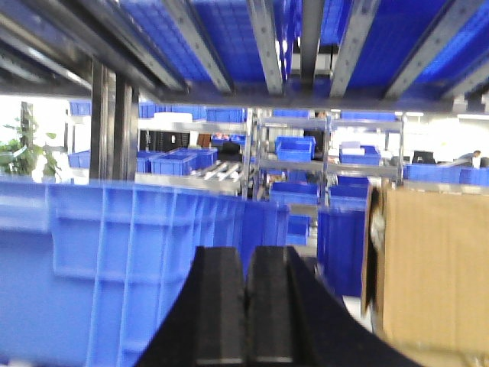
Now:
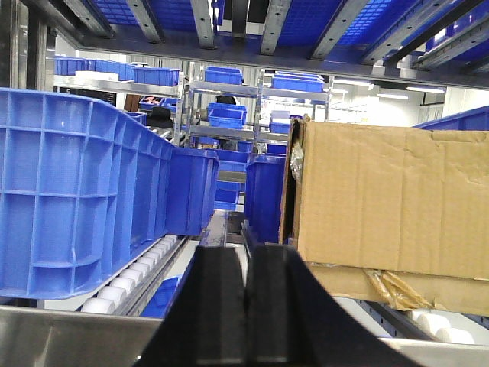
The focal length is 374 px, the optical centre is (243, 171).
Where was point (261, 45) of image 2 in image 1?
[331, 90]
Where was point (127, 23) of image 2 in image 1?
[202, 79]
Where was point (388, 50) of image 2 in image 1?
[470, 86]
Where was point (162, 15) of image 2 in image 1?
[233, 69]
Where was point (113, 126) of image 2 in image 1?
[194, 207]
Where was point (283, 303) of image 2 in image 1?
on the gripper
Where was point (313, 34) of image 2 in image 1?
[385, 75]
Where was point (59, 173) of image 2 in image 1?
[146, 260]
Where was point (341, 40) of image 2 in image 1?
[415, 80]
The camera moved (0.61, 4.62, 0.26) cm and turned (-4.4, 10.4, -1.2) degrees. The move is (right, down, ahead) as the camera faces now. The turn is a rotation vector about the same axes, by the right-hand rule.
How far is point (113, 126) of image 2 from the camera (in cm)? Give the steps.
Match in image 1: (194, 207)
Lens distortion: small
Corrected for the turn = (194, 207) rotated by (4.4, -10.4, 1.2) degrees = (122, 177)
Shift in y = 177 - 126 = 51 px
Pixels from centre = 177 - 171 = 6 px
Depth = (focal length · move down - pixels from centre · move ahead) / shift = (374 · 4.62 - 6 · 0.26) / 51 = (1727.88 - 1.56) / 51 = 1726.32 / 51 = 33.8 cm
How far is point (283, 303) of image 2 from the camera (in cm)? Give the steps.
Match in image 1: it moves with the camera, so can't triangulate
Depth ≈ 8.2 cm
